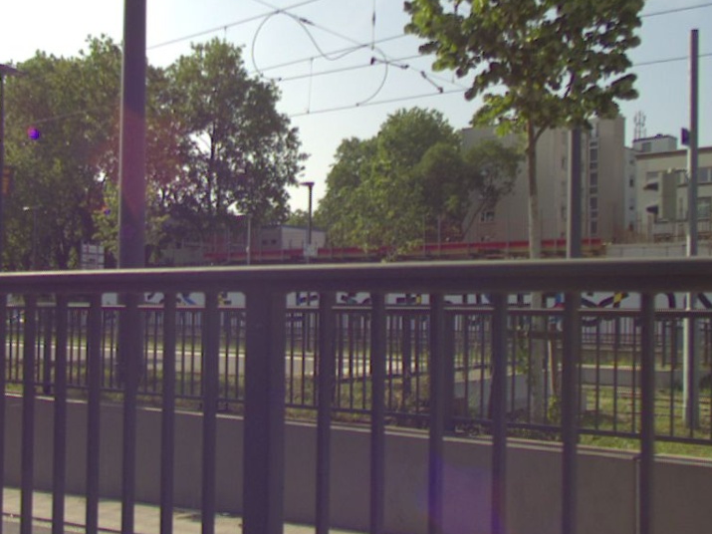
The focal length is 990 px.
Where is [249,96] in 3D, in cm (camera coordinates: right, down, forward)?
(-774, -1192, 7155)

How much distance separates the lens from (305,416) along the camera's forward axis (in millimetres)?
9232

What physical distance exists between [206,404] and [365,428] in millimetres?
2209

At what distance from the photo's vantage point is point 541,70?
8823 millimetres

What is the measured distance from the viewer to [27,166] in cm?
5570

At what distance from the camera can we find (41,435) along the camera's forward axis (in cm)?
1045

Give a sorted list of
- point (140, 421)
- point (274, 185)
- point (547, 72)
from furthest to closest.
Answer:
point (274, 185) → point (140, 421) → point (547, 72)

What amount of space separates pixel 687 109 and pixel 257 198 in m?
64.7

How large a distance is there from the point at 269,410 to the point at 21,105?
175ft

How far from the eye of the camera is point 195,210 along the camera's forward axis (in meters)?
69.1

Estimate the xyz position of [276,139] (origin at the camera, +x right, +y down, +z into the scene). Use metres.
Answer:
(-6.17, -9.31, 75.19)

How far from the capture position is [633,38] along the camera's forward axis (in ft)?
30.6

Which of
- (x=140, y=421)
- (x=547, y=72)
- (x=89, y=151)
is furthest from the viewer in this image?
(x=89, y=151)

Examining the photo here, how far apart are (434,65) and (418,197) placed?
1817 cm

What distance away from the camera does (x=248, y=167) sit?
226 ft

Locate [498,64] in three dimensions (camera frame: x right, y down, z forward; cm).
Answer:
(117, -167, 885)

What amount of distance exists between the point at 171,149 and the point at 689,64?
201ft

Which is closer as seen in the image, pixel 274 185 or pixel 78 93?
pixel 78 93

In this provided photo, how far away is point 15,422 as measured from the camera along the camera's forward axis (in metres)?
10.6

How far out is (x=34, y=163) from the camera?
5592cm

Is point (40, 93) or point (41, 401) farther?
point (40, 93)

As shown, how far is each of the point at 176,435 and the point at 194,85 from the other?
209 ft

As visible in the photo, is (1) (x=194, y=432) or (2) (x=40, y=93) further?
(2) (x=40, y=93)
